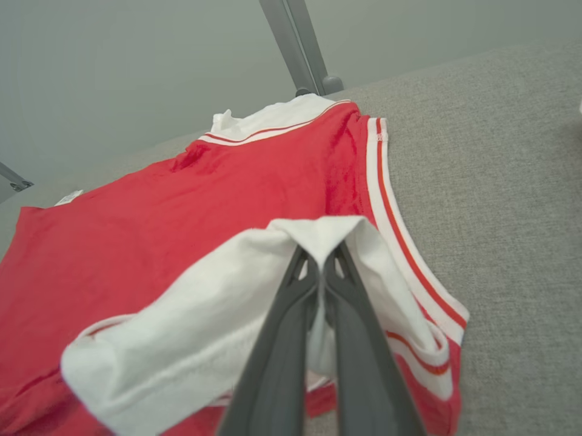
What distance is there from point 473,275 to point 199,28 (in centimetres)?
58.5

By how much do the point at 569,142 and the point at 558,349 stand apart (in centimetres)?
12.6

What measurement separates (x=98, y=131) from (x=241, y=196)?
2.272 ft

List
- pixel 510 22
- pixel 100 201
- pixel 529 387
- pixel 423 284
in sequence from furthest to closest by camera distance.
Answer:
pixel 510 22 > pixel 100 201 > pixel 423 284 > pixel 529 387

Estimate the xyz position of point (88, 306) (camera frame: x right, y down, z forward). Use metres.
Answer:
(-0.150, 0.066, 0.227)

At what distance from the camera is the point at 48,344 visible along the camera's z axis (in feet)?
0.708

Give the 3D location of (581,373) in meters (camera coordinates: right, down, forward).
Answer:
(0.113, 0.061, 0.105)

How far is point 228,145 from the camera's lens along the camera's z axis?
290 mm

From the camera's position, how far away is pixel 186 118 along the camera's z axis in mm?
684

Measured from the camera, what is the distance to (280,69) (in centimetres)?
56.8

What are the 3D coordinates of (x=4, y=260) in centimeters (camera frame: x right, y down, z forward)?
(-31.1, 4.6, 32.8)

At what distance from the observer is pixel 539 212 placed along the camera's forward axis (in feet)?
0.481

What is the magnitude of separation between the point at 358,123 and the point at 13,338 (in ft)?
1.046

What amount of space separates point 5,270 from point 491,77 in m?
0.490

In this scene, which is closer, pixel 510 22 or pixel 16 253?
pixel 16 253

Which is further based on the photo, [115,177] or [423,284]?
[115,177]

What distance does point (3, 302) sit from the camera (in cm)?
27.5

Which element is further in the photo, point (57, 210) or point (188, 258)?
point (57, 210)

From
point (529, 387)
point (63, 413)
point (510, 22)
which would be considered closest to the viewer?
point (529, 387)

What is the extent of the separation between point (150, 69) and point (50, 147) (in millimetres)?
427

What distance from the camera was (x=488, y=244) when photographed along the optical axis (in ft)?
0.482

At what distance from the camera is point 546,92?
0.193m

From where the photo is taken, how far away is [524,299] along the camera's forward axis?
0.126 meters
